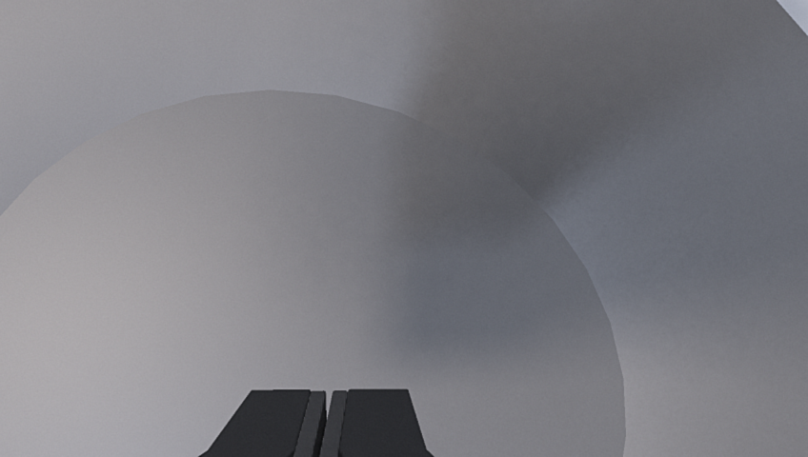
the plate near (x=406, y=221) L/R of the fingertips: right
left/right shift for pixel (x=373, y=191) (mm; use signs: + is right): +6
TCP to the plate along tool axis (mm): 37
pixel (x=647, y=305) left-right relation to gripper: right
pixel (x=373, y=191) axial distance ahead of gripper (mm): 37
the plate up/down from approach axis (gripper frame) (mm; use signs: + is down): -28
